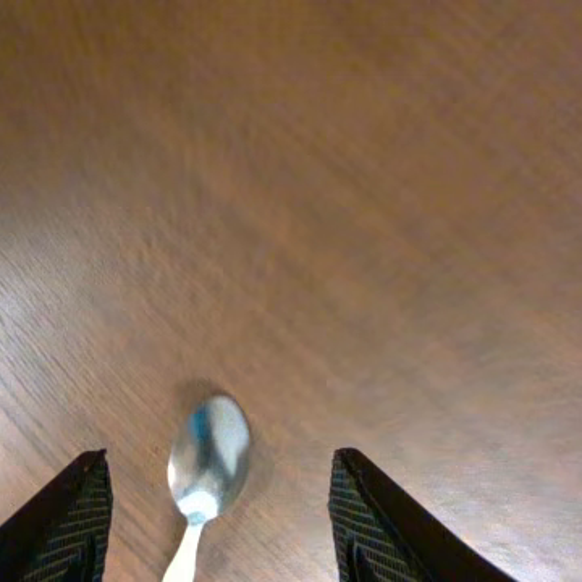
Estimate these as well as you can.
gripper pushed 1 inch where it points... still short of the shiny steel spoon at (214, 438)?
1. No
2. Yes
2
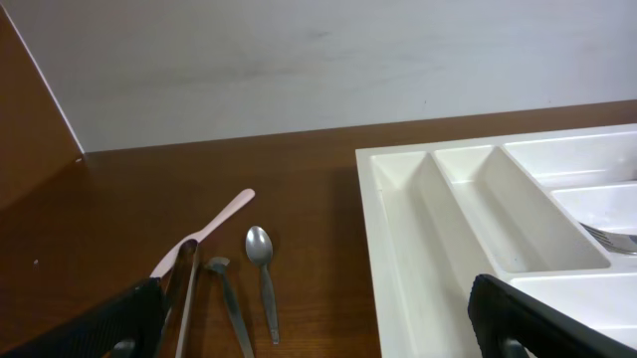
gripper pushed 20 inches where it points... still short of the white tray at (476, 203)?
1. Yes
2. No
2
